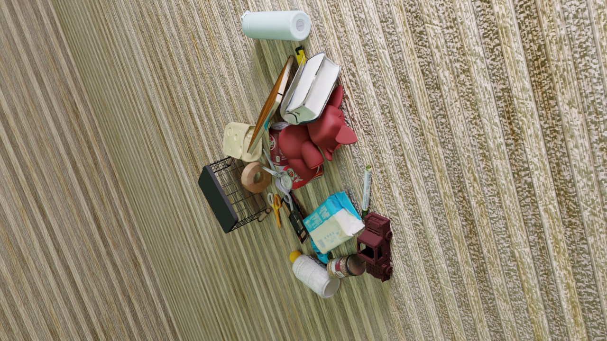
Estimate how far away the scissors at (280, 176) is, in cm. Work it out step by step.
Edges: (263, 149), (293, 209)
Actual size parallel to the image plane ≈ 17.1 cm
Apparent size = √((293 - 263)² + (209 - 149)²) = 67 px
Focal length ≈ 440 px
Distance from the camera = focal length · actual size / apparent size = 440 · 17.1 / 67 = 112.3 cm
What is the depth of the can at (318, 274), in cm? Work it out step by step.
Edges: (289, 255), (336, 291)
Actual size parallel to the image plane ≈ 17.1 cm
Apparent size = √((336 - 289)² + (291 - 255)²) = 59 px
Distance from the camera = focal length · actual size / apparent size = 440 · 17.1 / 59 = 127.5 cm
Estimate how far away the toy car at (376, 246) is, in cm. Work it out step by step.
Edges: (374, 212), (375, 277)
Actual size parallel to the image plane ≈ 15.6 cm
Apparent size = √((375 - 374)² + (277 - 212)²) = 65 px
Distance from the camera = focal length · actual size / apparent size = 440 · 15.6 / 65 = 105.6 cm
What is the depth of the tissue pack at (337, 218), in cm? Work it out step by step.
Edges: (310, 236), (355, 208)
Actual size parallel to the image plane ≈ 13.8 cm
Apparent size = √((355 - 310)² + (236 - 208)²) = 53 px
Distance from the camera = focal length · actual size / apparent size = 440 · 13.8 / 53 = 114.6 cm
